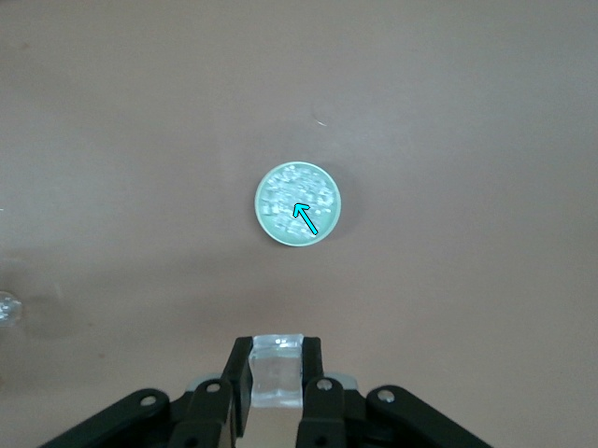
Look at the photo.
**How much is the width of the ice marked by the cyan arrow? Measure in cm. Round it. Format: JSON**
{"result_cm": 11}

